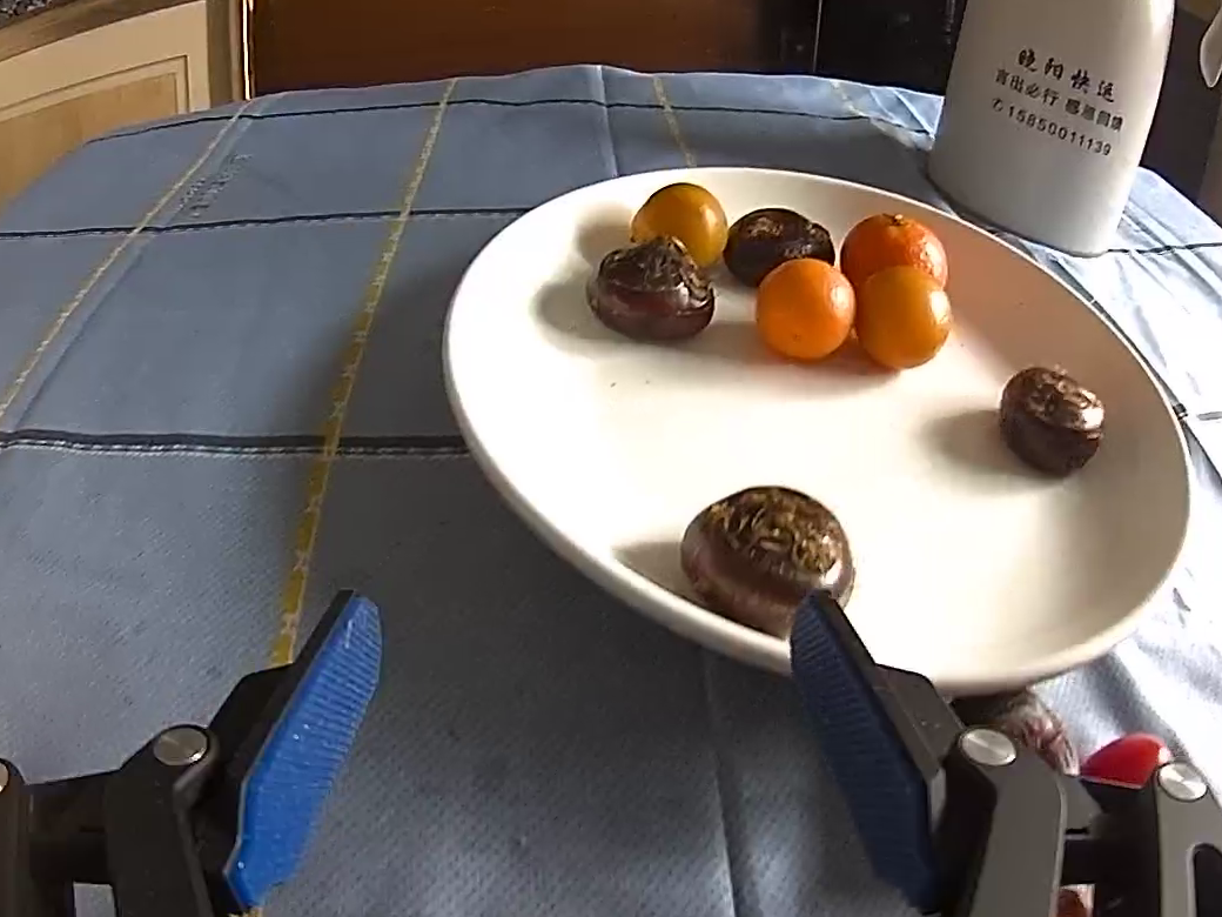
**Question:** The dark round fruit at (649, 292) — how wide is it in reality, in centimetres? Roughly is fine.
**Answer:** 4 cm.

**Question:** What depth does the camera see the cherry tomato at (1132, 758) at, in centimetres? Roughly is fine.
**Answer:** 12 cm.

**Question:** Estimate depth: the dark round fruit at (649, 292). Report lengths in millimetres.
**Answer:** 243 mm.

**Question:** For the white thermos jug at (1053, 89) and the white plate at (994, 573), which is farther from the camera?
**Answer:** The white thermos jug.

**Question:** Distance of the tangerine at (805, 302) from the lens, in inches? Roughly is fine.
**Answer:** 9 in.

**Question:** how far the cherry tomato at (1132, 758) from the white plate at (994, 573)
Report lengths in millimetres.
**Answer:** 74 mm.

